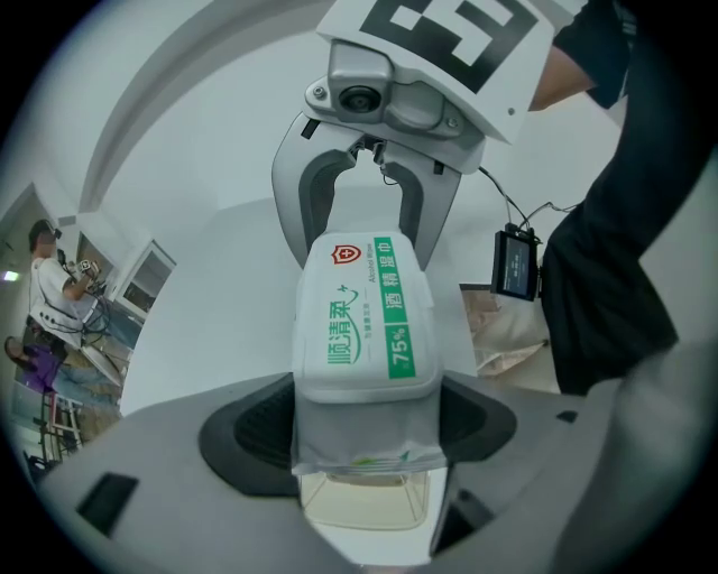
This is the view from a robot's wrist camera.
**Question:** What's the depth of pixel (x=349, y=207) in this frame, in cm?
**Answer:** 58.5 centimetres

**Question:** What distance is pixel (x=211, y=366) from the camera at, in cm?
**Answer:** 30.6 centimetres

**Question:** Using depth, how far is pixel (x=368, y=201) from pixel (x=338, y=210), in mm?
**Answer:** 121 millimetres

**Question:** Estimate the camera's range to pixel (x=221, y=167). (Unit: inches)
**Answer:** 21.8 inches

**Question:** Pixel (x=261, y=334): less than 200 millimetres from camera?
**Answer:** no

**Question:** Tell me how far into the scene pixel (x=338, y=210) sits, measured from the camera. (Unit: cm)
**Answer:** 58.5 centimetres

